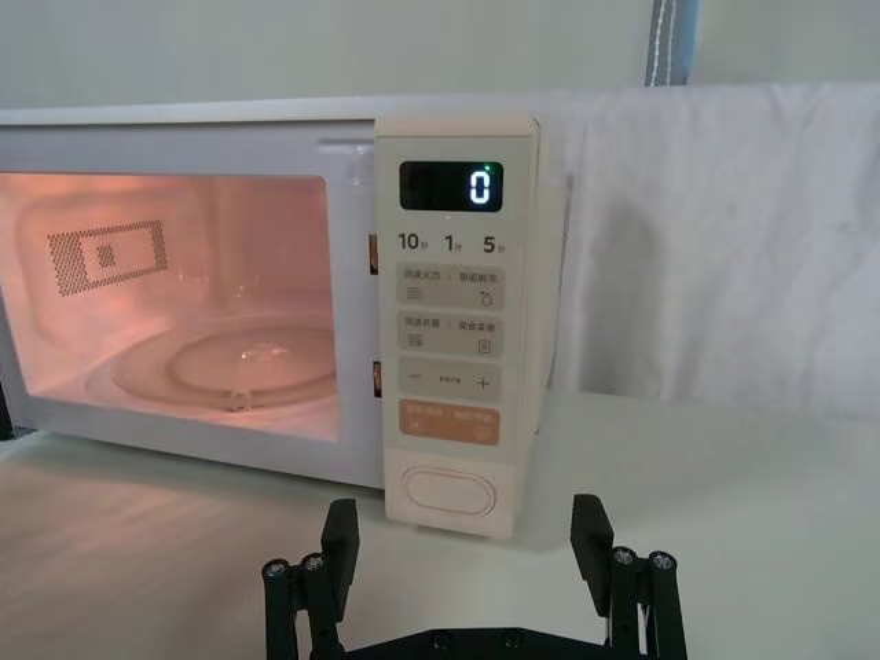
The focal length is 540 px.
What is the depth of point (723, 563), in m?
0.332
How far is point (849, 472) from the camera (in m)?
0.427
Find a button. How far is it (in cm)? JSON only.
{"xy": [450, 490], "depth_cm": 32.9}
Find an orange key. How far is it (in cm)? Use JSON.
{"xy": [447, 424], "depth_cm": 31.5}
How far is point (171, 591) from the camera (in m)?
0.306
